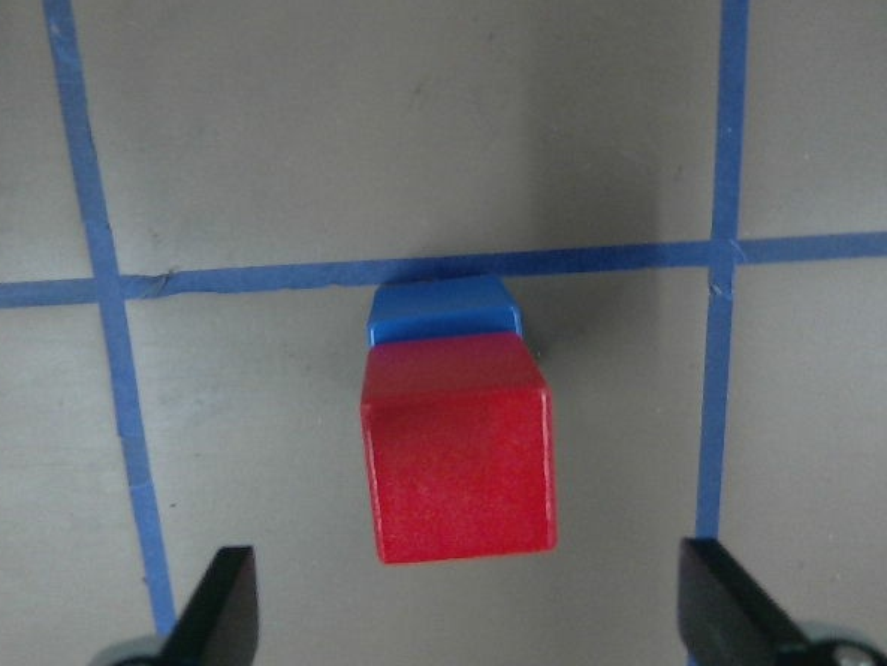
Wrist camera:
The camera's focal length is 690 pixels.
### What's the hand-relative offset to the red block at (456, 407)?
0.0in left, 1.2in up and 0.9in forward from the fingertips.

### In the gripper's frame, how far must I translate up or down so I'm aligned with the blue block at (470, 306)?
In the gripper's frame, the vertical correction needed to align with the blue block at (470, 306) is 2.1in up.

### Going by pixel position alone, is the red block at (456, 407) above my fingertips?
Yep.

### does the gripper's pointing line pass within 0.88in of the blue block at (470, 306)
nope

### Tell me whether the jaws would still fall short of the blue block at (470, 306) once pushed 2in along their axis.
yep

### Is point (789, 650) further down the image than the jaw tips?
Yep.

